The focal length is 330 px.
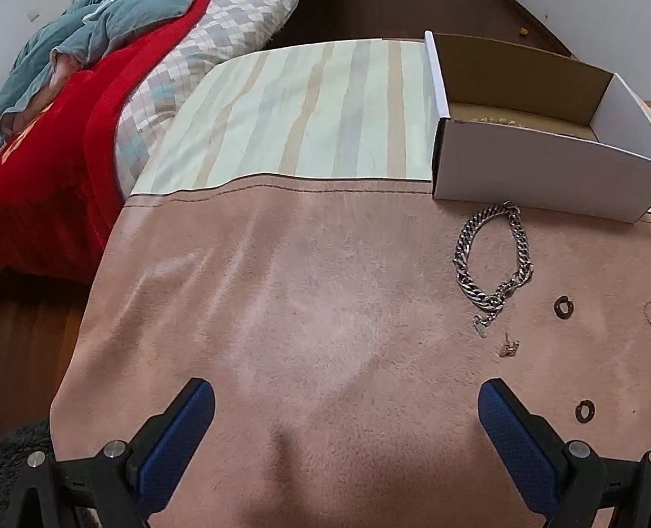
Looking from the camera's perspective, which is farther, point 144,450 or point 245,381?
point 245,381

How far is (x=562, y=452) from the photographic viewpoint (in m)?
0.06

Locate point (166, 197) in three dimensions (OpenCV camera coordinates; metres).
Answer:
(-0.133, -0.057, 0.244)

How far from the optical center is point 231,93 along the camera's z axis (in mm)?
301

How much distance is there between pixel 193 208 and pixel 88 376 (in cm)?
14.9

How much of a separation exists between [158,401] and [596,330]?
27.4cm

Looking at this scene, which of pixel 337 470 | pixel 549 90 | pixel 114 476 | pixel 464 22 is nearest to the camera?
pixel 114 476

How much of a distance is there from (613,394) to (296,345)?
0.641 ft

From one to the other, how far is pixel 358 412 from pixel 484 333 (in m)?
0.08

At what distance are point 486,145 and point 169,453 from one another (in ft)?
0.62

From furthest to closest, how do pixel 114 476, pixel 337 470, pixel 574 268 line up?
pixel 574 268, pixel 337 470, pixel 114 476

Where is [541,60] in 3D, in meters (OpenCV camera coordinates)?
(0.167, -0.168, 0.176)

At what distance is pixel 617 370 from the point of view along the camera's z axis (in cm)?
12.7

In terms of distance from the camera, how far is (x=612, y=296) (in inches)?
5.80

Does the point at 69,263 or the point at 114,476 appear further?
the point at 69,263

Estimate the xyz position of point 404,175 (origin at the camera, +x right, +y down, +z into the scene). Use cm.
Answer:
(5.3, -6.1, 21.2)

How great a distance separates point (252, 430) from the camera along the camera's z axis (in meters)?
0.15

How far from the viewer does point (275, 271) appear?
0.20 metres

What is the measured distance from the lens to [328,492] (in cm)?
13.4

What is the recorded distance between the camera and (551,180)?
0.16 meters

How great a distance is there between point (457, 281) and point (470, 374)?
0.05 meters

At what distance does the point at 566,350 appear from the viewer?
142mm

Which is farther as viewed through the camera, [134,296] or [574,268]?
[134,296]
